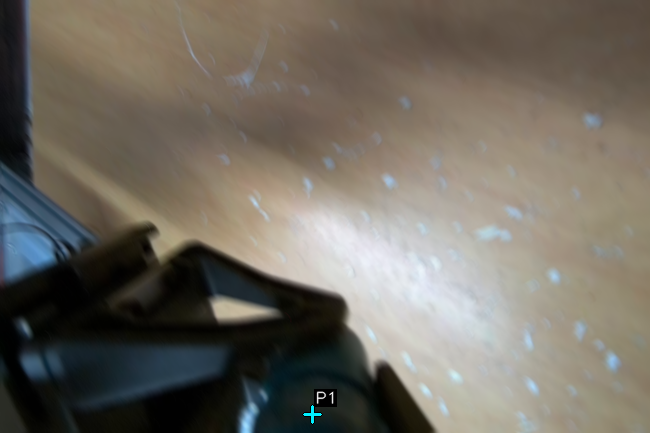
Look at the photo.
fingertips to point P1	2.8 centimeters.
